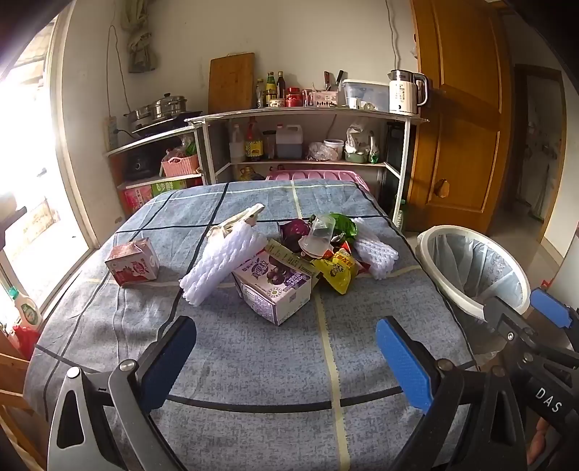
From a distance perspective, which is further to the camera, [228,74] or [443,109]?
[228,74]

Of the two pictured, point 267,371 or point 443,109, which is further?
point 443,109

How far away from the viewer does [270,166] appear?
4.442 feet

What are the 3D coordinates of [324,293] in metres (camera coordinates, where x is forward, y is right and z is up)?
(0.249, 0.043, -0.045)

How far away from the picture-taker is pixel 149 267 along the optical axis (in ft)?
0.86

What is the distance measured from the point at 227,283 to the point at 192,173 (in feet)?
3.30

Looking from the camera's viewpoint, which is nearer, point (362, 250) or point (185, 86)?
point (362, 250)

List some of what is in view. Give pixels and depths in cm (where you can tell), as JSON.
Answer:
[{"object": "kettle", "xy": [405, 92], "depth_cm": 70.6}, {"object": "green wrapper", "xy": [344, 223], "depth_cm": 30.6}, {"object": "bright window", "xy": [25, 180]}, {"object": "red carton", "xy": [132, 262], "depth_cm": 25.2}, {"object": "yellow snack packet", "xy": [334, 273], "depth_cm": 25.2}, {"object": "blue checked tablecloth", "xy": [253, 362], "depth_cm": 18.1}]

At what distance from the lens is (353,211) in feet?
1.35

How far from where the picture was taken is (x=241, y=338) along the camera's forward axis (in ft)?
0.68

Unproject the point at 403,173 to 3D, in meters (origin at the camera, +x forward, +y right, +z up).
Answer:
(0.972, 0.593, 0.407)

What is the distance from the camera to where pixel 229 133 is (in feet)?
4.03

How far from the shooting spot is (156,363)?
6.8cm

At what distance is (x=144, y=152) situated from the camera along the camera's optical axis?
109.8 centimetres

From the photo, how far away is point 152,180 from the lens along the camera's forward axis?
3.639 feet

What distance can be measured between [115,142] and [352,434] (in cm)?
169.1

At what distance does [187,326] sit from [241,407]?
10.1 cm

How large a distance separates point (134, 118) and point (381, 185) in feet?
5.90
